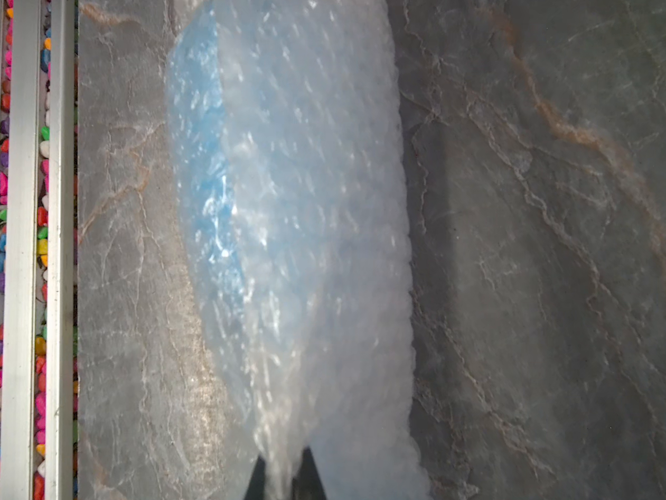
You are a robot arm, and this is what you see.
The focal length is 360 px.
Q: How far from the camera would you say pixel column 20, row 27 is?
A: 0.216 m.
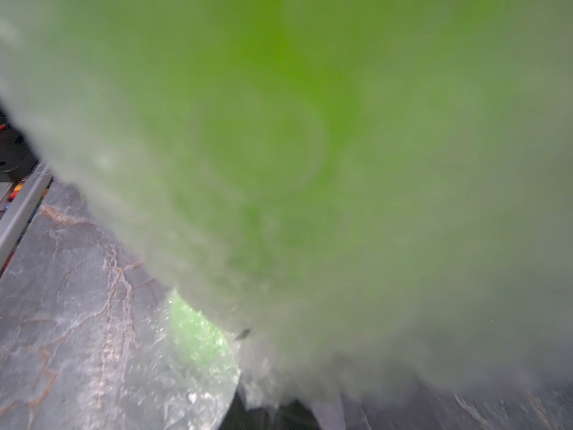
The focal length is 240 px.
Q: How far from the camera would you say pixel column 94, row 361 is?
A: 0.116 m.
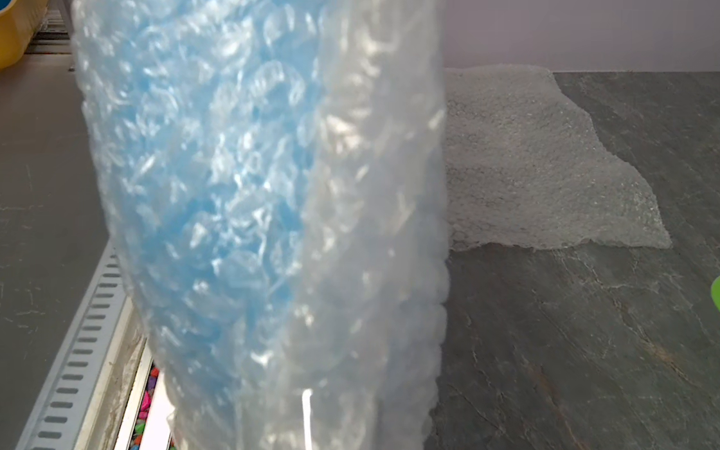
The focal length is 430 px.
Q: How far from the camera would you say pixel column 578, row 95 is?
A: 0.650 m.
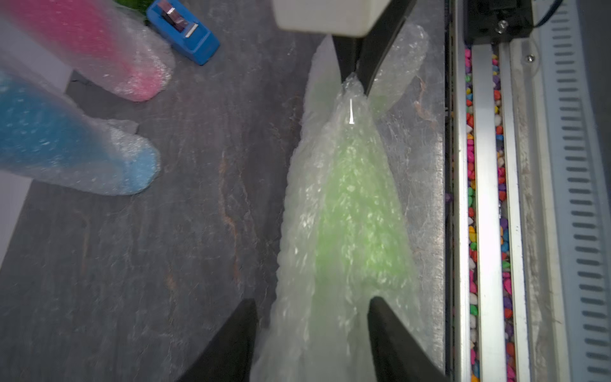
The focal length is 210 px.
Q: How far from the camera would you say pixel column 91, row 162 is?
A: 0.268 m.
